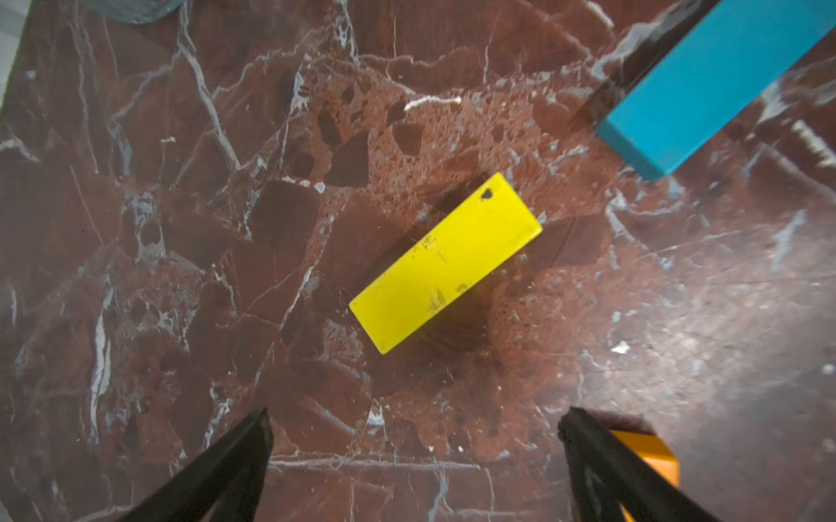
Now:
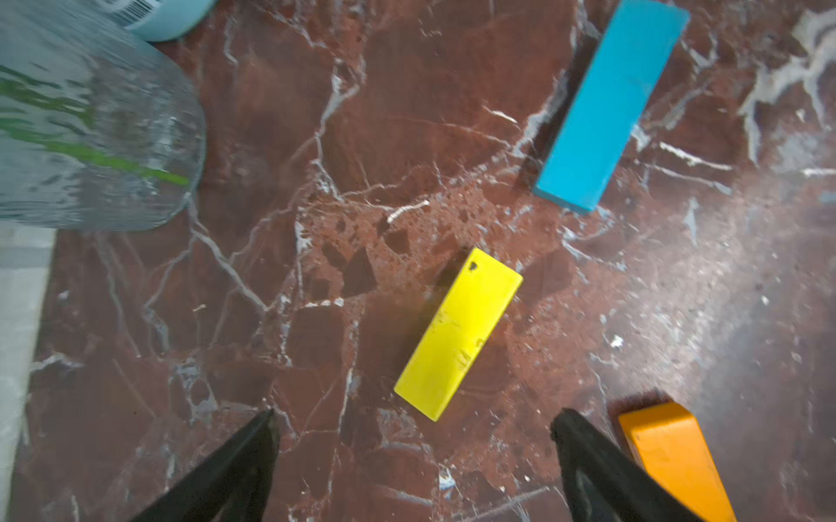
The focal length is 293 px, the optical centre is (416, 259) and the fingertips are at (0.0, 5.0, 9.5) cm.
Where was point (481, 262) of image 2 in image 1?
[498, 193]
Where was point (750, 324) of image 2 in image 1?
[793, 389]
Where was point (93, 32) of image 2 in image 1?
out of view
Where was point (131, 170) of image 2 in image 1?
out of view
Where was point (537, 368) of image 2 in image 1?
[515, 343]
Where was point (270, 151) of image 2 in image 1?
out of view
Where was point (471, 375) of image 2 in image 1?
[439, 322]
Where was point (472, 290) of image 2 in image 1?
[474, 224]
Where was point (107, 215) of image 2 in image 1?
out of view
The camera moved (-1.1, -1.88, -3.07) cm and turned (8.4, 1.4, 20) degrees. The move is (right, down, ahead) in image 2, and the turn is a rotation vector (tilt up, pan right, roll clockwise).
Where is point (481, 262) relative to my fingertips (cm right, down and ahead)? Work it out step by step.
Match in image 1: (498, 193)
Lens distortion: small
With the camera's turn undone = (498, 193) rotated by (-8.4, -1.4, -20) degrees = (469, 215)
Shift in y = 215 - 262 = -47 px
Pixels from centre = 215 - 259 = -44 px
Depth = (focal length × move down - pixels from centre × move ahead) / shift = (293 × (-1.88) - (-44) × (-3.07)) / (-47) = (-550.84 - 135.08) / (-47) = -685.92 / (-47) = 14.6 cm
Right of the camera = (x - centre x) × depth / focal length = (481 - 416) × 14.6 / 293 = 3.2 cm
Down from the camera = (y - centre y) × depth / focal length = (262 - 259) × 14.6 / 293 = 0.1 cm
Offset = (right, down, depth) - fingertips = (3.2, 0.1, 14.6) - (0.0, 5.0, 9.5) = (3.2, -4.9, 5.1) cm
Is that point where the fingertips would close? no
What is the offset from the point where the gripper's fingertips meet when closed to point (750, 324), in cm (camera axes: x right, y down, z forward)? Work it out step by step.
Match in image 1: (793, 389)
Lens distortion: small
With the camera's turn undone = (793, 389) rotated by (-8.4, -1.4, -20) degrees = (819, 296)
Shift in x = 819 - 750 = 69 px
Pixels from centre = 819 - 416 = 403 px
Depth = (focal length × move right - pixels from centre × move ahead) / shift = (293 × (-1.1) - 403 × (-3.07)) / 69 = (-322.3 - (-1237.21)) / 69 = 914.91 / 69 = 13.3 cm
Right of the camera ≈ 15.3 cm
Down from the camera ≈ 2.8 cm
Offset = (right, down, depth) - fingertips = (15.3, 2.8, 13.3) - (0.0, 5.0, 9.5) = (15.3, -2.2, 3.8) cm
Is that point where the fingertips would close? no
